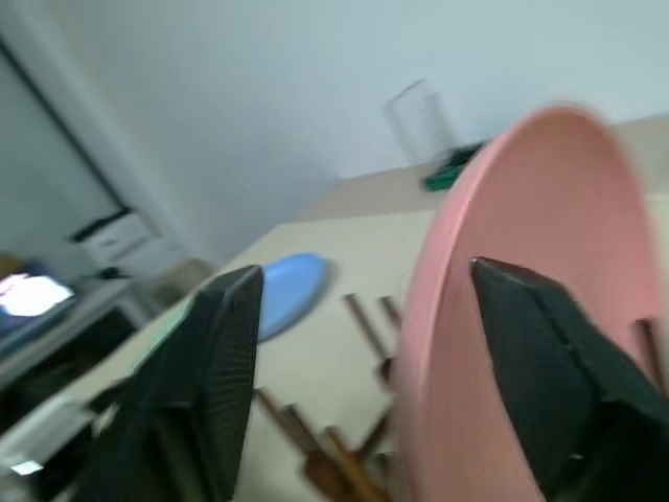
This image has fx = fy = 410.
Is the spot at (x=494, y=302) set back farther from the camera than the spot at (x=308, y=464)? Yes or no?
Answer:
no
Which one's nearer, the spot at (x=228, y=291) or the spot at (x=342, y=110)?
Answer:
spot at (x=228, y=291)
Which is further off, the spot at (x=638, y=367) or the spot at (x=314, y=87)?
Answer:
spot at (x=314, y=87)
